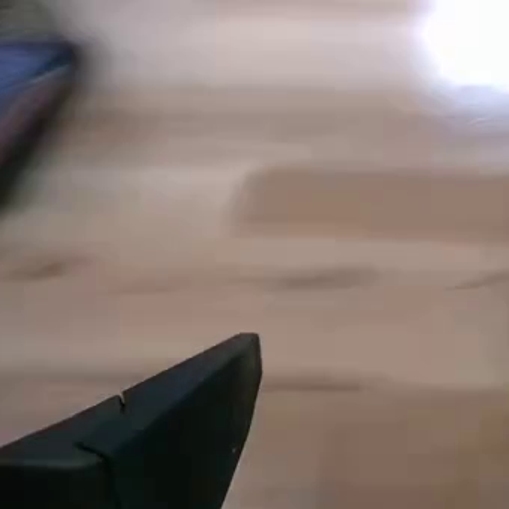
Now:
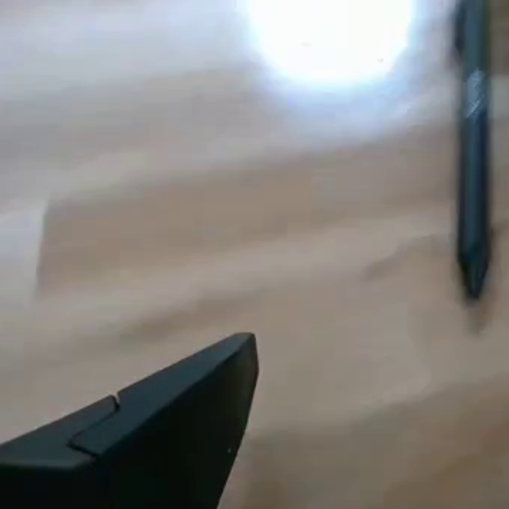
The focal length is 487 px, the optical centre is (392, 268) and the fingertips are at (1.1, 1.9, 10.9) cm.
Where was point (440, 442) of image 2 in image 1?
[489, 426]
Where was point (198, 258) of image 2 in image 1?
[345, 239]
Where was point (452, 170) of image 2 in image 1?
out of view
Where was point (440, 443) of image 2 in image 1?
[489, 428]
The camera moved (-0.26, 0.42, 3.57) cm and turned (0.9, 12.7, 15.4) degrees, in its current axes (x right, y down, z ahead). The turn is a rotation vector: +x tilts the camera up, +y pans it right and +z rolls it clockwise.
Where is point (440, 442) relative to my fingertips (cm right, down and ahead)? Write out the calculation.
Match in image 1: (489, 426)
Lens distortion: small
With the camera's turn undone = (489, 426) rotated by (-0.9, -12.7, -15.4) degrees = (420, 413)
Parallax in y = 413 - 442 = -29 px
Pixels from centre = 413 - 268 = 145 px
Depth = (focal length × move down - pixels from centre × move ahead) / parallax = (487 × 0.42 - 145 × 3.57) / (-29) = (204.54 - 517.65) / (-29) = -313.11 / (-29) = 10.8 cm
Right of the camera = (x - centre x) × depth / focal length = (440 - 392) × 10.8 / 487 = 1.1 cm
Down from the camera = (y - centre y) × depth / focal length = (442 - 268) × 10.8 / 487 = 3.9 cm
From the fingertips = (right, down, depth) - fingertips = (1.1, 3.9, 10.8) - (1.1, 1.9, 10.9) = (0.0, 2.0, -0.1) cm
Between the fingers? no
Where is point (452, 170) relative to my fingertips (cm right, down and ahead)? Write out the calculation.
Match in image 1: out of view, so can't triangulate
Depth ≈ 15.8 cm
Right of the camera = (x - centre x) × depth / focal length = (452 - 392) × 15.8 / 487 = 1.9 cm
Down from the camera = (y - centre y) × depth / focal length = (170 - 268) × 15.8 / 487 = -3.2 cm
From the fingertips = (right, down, depth) - fingertips = (1.9, -3.2, 15.8) - (1.1, 1.9, 10.9) = (0.8, -5.1, 4.9) cm
Between the fingers? no
